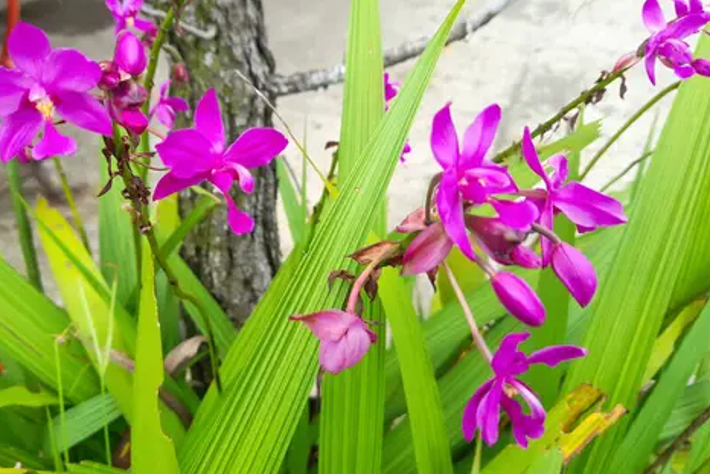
I'd like to know the distance between the purple orchid flower at pixel (470, 174) and the orchid flower cluster at pixel (102, 108). Report lengths in metres.
Answer:
0.117
I'd like to know the distance between the surface at (326, 297) and the broad green leaf at pixel (147, 418). Report lengths in metres.
Answer:
0.092
I'd like to know the distance between the surface at (462, 156) and the surface at (339, 432). Report lengths in metres.
Answer:
0.169
